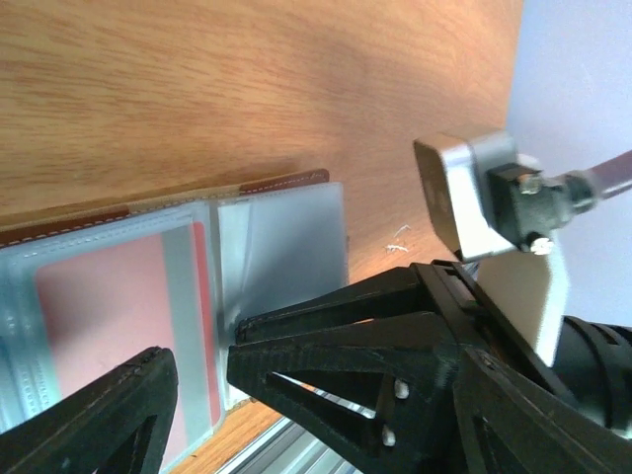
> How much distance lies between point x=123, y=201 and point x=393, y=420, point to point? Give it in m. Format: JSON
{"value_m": 0.114}
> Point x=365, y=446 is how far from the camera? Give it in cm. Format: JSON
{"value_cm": 13.8}
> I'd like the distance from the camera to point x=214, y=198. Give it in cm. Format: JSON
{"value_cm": 14.2}
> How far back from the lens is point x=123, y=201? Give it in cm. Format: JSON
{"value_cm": 11.9}
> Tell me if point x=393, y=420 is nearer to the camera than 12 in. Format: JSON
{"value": true}
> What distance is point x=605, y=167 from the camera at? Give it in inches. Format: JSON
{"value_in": 4.1}
